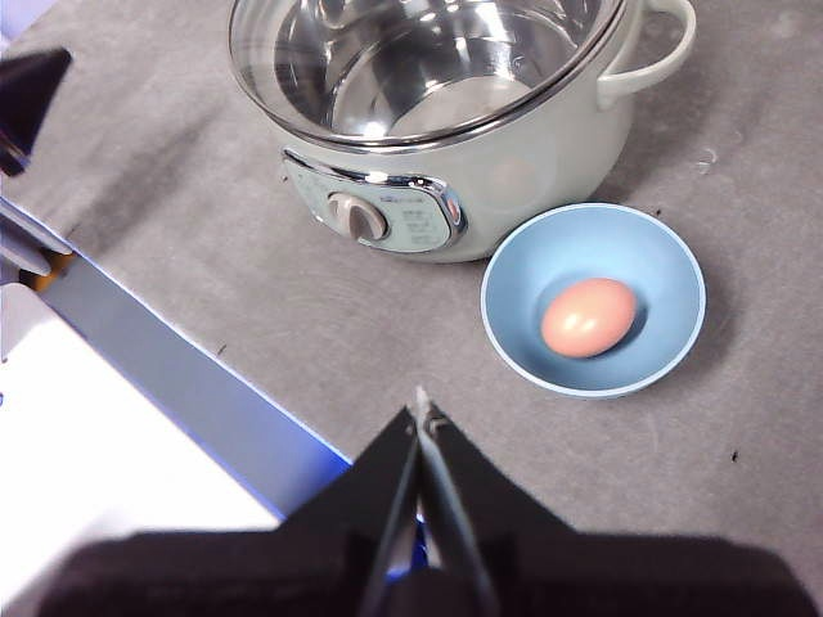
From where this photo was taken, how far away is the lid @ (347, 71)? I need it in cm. 42.8 cm
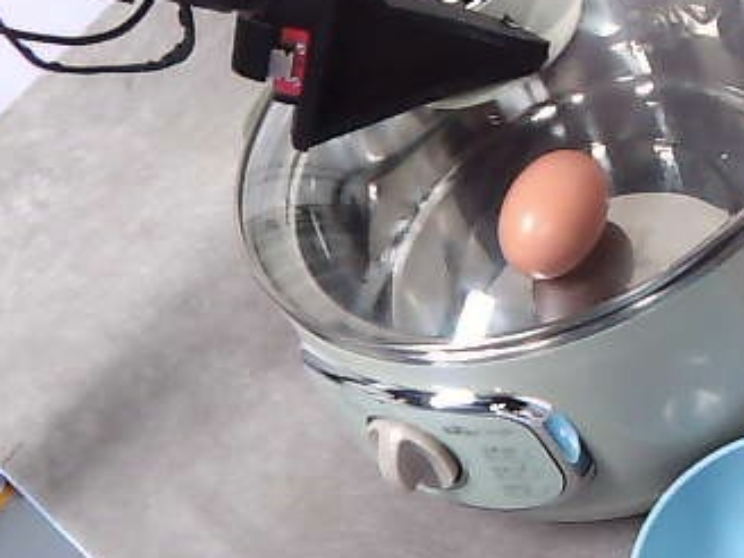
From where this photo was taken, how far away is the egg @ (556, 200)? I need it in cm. 41.3 cm
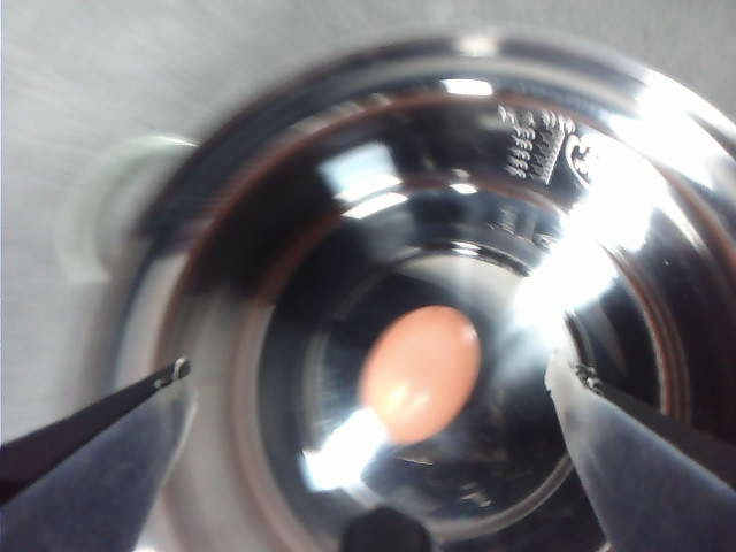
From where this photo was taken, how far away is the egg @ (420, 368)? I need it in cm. 20.3 cm
